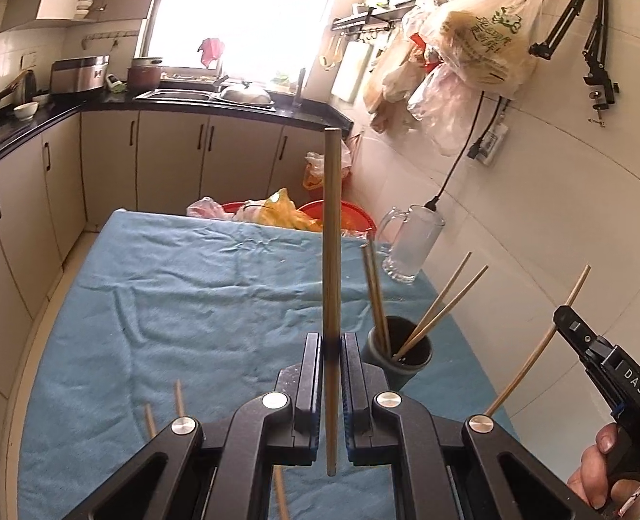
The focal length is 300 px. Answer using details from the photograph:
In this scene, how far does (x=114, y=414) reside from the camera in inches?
9.52

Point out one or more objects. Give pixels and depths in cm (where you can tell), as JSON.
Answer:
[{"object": "tiled wall", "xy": [576, 214], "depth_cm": 40.1}, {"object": "glass mug", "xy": [412, 243]}, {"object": "dark round holder", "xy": [400, 354]}, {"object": "blue cloth", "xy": [189, 306], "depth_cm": 40.7}, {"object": "wooden chopstick", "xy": [332, 243], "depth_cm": 10.4}]

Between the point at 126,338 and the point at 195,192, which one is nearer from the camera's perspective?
the point at 126,338

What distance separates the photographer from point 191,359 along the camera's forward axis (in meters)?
0.340

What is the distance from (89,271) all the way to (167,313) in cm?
17.1

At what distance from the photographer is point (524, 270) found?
519 millimetres

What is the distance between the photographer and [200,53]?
1.292 m

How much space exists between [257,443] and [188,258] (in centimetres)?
48.1

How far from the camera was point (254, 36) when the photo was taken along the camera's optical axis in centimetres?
147.8

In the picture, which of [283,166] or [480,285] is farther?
[283,166]

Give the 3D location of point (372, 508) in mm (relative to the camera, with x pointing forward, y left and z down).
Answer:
(242, -56, 278)

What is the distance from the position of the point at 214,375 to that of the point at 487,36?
75.9 centimetres

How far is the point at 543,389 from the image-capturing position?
0.424 meters

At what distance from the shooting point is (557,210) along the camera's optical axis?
445 mm

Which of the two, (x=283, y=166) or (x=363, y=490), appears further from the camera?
(x=283, y=166)

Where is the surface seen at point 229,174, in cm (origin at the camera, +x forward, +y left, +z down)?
(144.6, 47.1, -44.4)

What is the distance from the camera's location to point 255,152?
4.626ft

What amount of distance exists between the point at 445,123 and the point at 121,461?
92.1cm
